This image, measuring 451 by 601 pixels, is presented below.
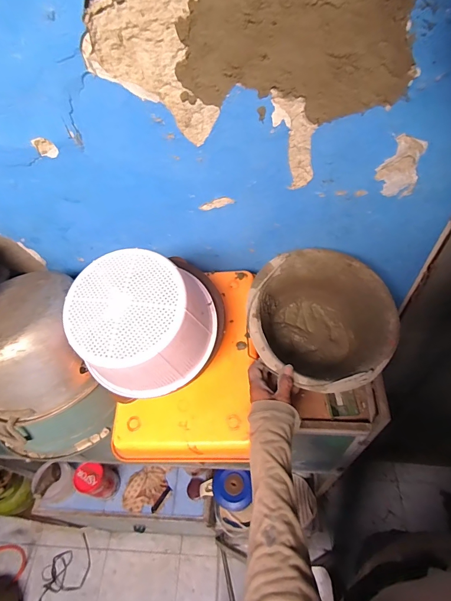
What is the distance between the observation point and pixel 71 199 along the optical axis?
633 mm

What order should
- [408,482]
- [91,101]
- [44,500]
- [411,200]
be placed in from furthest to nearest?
[408,482], [44,500], [411,200], [91,101]

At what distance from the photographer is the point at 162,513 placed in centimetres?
125.1

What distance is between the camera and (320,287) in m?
0.71

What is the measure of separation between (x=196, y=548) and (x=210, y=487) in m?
1.09

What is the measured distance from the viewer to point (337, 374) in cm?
66.1

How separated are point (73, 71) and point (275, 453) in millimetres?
578

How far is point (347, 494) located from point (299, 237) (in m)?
1.82

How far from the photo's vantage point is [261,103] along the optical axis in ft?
1.61

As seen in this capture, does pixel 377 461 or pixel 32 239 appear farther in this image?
pixel 377 461

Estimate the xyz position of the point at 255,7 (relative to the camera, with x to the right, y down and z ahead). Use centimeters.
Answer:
(3.4, -33.6, 40.5)

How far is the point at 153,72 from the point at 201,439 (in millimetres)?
537

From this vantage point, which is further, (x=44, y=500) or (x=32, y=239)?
(x=44, y=500)

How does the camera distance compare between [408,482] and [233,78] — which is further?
[408,482]

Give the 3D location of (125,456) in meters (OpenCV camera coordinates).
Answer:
(-0.165, 0.256, 0.581)

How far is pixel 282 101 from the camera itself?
1.599 feet

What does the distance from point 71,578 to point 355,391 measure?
6.999ft

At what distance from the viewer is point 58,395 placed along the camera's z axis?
1.881ft

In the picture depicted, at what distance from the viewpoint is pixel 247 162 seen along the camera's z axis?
0.57 meters

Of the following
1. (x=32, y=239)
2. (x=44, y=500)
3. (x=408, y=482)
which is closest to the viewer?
(x=32, y=239)

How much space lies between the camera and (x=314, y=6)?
39.8 centimetres

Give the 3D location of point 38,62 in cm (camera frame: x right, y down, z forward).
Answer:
(-24.8, -31.4, 46.7)

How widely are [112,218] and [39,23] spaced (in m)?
0.30
